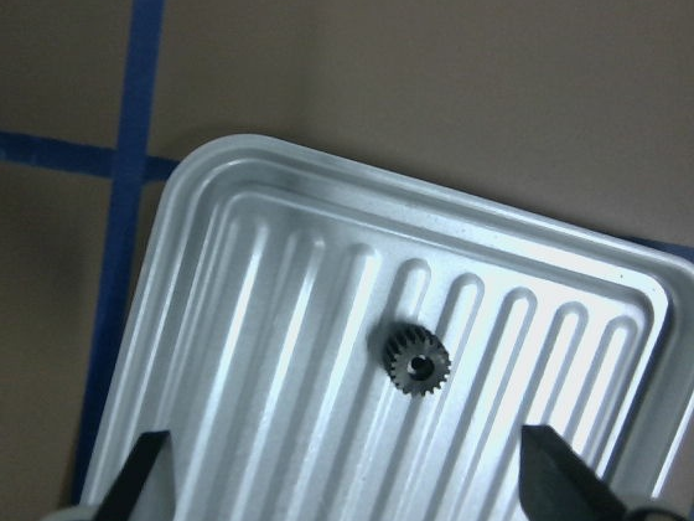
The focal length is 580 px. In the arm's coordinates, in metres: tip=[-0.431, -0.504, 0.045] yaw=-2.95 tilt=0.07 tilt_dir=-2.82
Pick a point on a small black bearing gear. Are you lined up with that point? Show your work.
Small black bearing gear: at (417, 361)
Going straight down, the gripper lands at: (324, 383)
Error right in the image ≈ 0.030 m
Error up in the image ≈ 0.009 m
Image right, in the arm's axes = (cos(yaw), sin(yaw)) = (cos(-2.95), sin(-2.95)) = (-0.982, -0.190)
Image up, in the arm's axes = (-sin(yaw), cos(yaw)) = (0.190, -0.982)
Move = error right × image right + error up × image up = 0.030 × (-0.982, -0.190) + 0.009 × (0.190, -0.982) = (-0.028, -0.015) m
Goal = tip + move = (-0.431, -0.504) + (-0.028, -0.015) = (-0.459, -0.519) m
Length of the move = √((-0.028)² + (-0.015)²) = 0.032 m
Lined up (within 0.02 m)? 0.032 ≥ 0.02, so no
